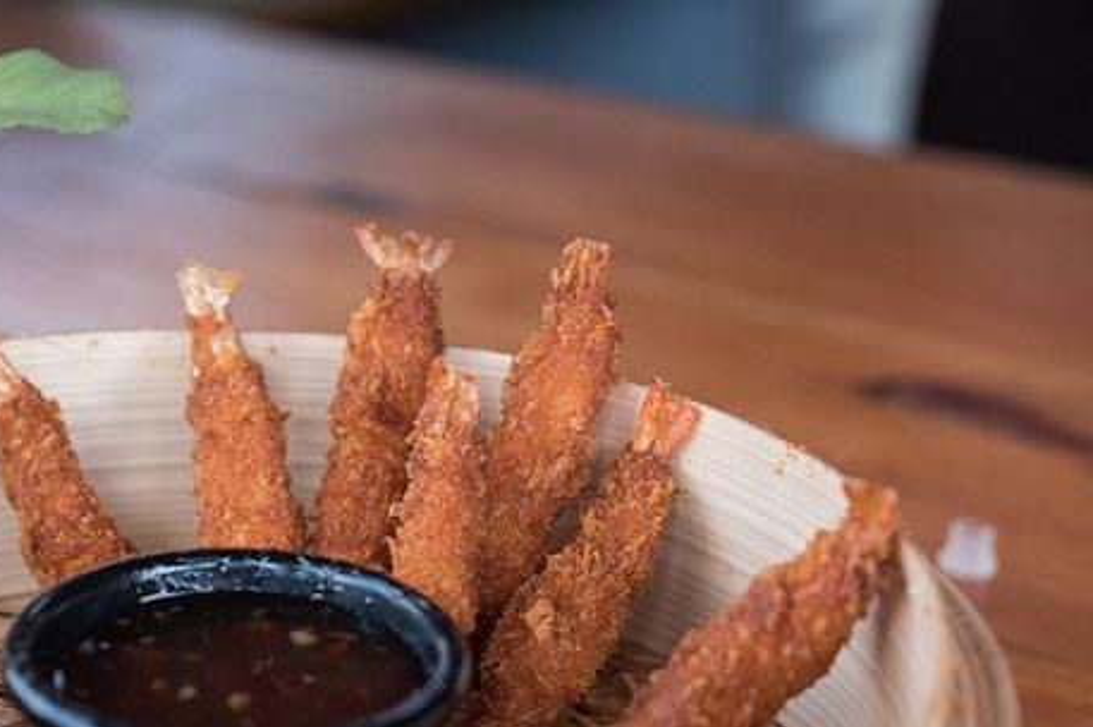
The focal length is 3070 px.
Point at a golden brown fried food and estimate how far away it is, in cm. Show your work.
Pixel: (548, 422)
Endpoints: (496, 613), (596, 245)
Apparent size = sqrt((596 - 496)^2 + (613 - 245)^2) = 381 px
Real size: about 6.7 cm
Distance from the camera = focal length * real size / apparent size = 3070 * 6.7 / 381 = 54.0 cm
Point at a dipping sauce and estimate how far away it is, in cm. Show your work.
Pixel: (237, 666)
Endpoints: (60, 666), (424, 675)
Apparent size = sqrt((424 - 60)^2 + (675 - 666)^2) = 364 px
Real size: about 5.7 cm
Distance from the camera = focal length * real size / apparent size = 3070 * 5.7 / 364 = 48.1 cm
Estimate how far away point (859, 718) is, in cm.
50.4
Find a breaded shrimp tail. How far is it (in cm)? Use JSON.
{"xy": [754, 654], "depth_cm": 48.9}
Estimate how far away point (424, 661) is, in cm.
47.9
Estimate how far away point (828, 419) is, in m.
0.709
